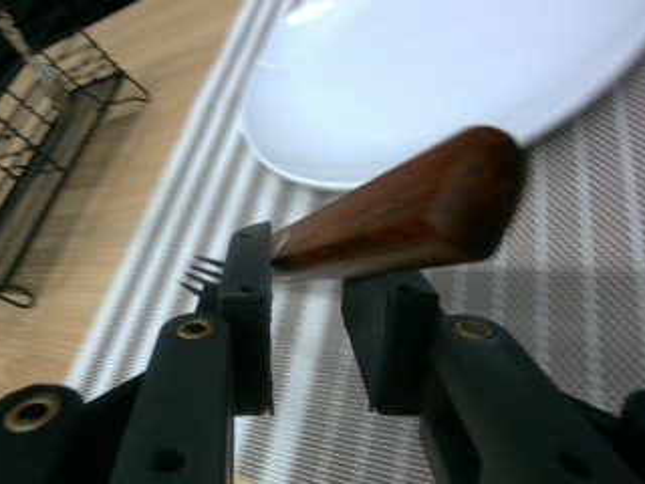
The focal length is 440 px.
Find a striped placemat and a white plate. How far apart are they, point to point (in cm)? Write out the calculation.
Striped placemat: at (585, 283), depth ~ 13.8 cm
White plate: at (383, 73), depth ~ 23.8 cm
Offset in the image plane ~ 11.2 cm
Depth offset = 23.8 - 13.8 = 10.0 cm
Distance = sqrt(offset in the image plane**2 + depth offset**2) = sqrt(11.2**2 + 10.0**2) = 15.0 cm
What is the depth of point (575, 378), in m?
0.13
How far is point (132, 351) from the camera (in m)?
0.23
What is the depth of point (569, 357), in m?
0.13
